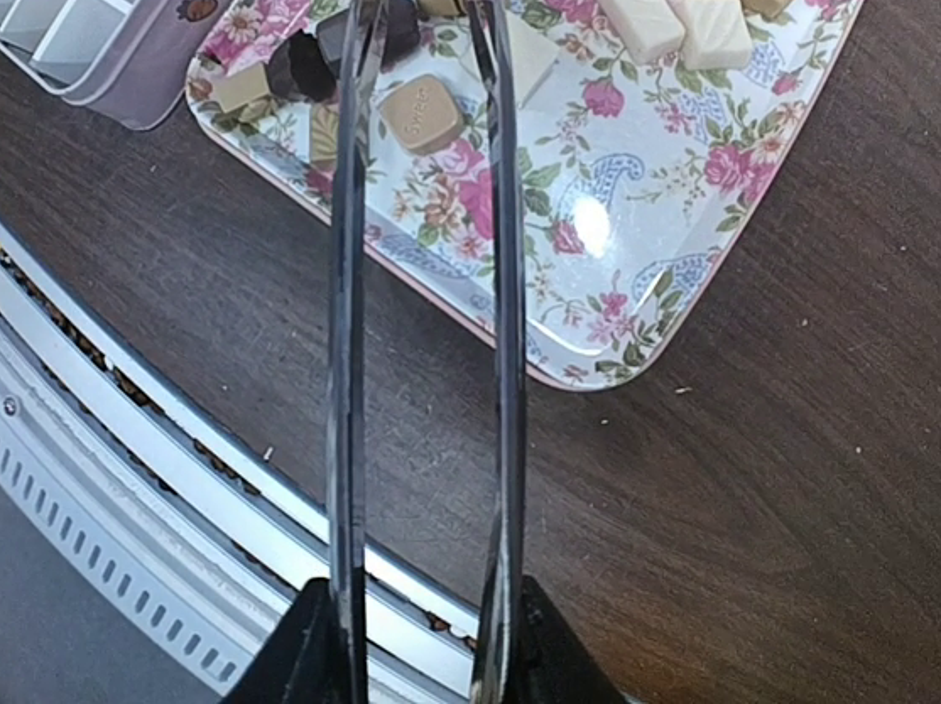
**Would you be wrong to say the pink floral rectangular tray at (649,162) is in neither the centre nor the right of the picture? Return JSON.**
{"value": "yes"}

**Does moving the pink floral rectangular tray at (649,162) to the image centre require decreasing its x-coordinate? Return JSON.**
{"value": "yes"}

